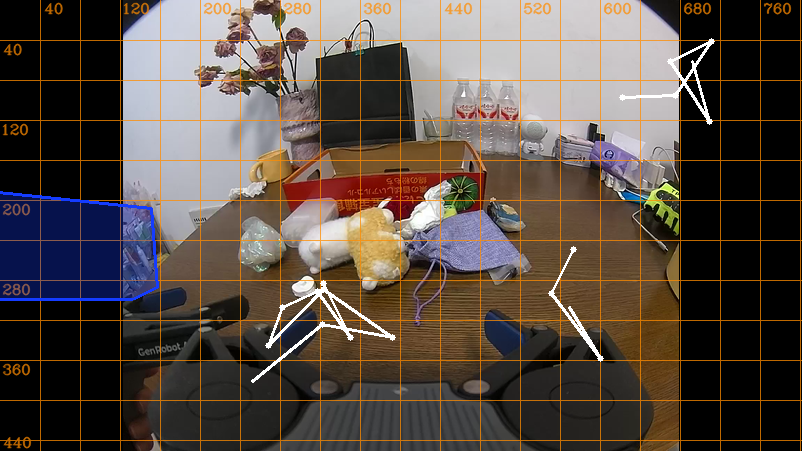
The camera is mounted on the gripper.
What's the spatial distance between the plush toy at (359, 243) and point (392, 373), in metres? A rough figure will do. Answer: 0.14
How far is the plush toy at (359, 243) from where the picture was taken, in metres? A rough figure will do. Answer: 0.27
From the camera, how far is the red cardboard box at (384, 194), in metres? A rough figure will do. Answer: 0.39
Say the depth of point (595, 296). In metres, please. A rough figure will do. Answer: 0.23
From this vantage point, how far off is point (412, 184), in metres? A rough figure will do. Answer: 0.38
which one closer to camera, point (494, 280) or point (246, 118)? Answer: point (494, 280)
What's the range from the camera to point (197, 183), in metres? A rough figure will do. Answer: 0.95
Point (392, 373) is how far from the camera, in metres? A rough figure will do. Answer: 0.20
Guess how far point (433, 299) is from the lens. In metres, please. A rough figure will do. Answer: 0.26
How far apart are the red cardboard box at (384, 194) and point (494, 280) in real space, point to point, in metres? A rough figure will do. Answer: 0.21
